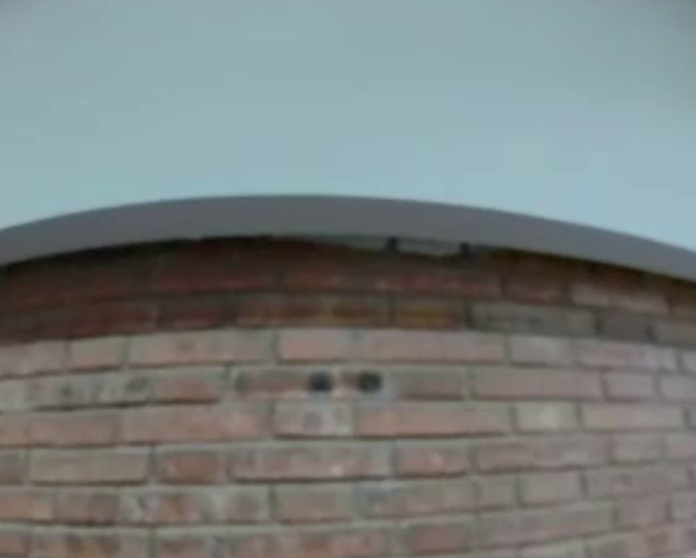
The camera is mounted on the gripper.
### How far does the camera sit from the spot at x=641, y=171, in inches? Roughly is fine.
24

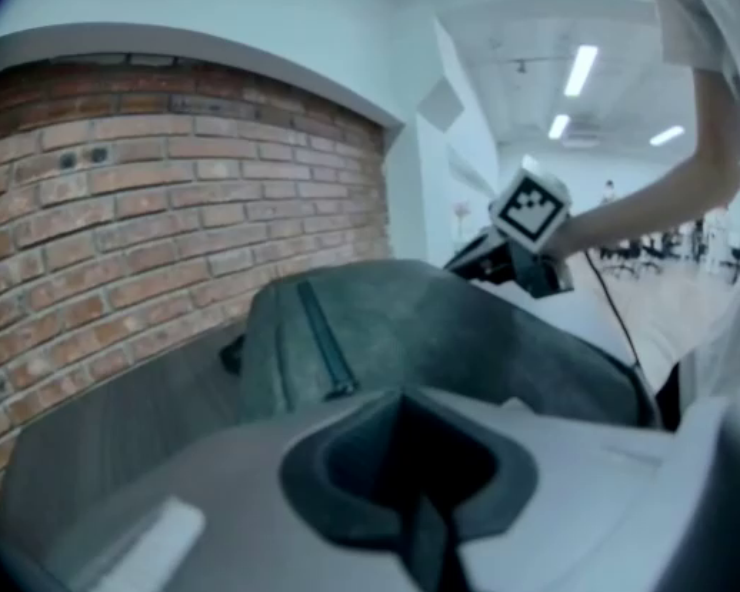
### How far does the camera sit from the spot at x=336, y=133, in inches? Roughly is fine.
27

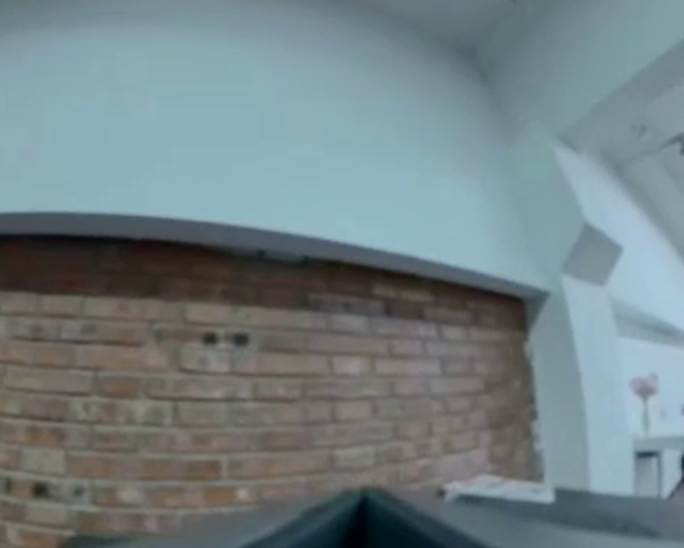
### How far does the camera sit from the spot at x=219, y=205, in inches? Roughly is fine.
26

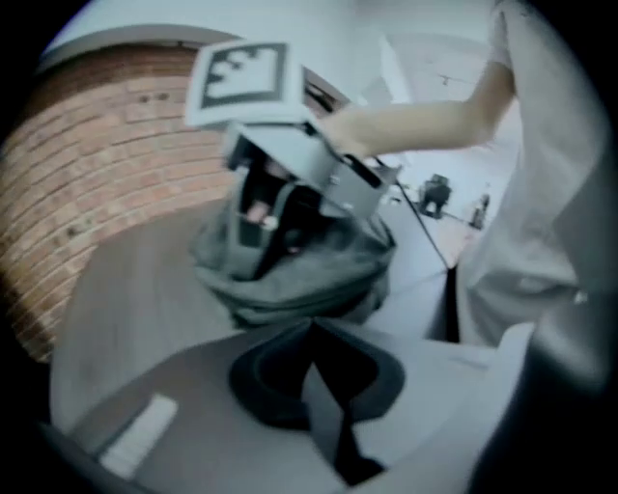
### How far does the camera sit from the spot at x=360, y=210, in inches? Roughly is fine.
4

